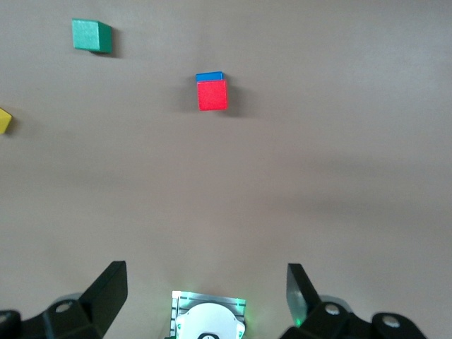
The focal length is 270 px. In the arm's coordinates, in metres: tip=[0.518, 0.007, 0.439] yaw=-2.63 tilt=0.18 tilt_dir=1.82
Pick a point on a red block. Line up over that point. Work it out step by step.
Red block: at (212, 92)
Spot straight below the gripper: (230, 140)
Error right in the picture ≈ -0.027 m
Error up in the picture ≈ 0.100 m
Picture right, in the arm's axes = (cos(yaw), sin(yaw)) = (cos(-2.63), sin(-2.63)) = (-0.872, -0.490)
Picture up, in the arm's axes = (-sin(yaw), cos(yaw)) = (0.490, -0.872)
Move = error right × picture right + error up × picture up = -0.027 × (-0.872, -0.490) + 0.100 × (0.490, -0.872) = (0.073, -0.074) m
Target = tip + move = (0.518, 0.007) + (0.073, -0.074) = (0.591, -0.067) m
Distance to move = √(0.073² + (-0.074)²) = 0.104 m
Lined up to begin with (within 0.02 m)? 0.104 ≥ 0.02, so no
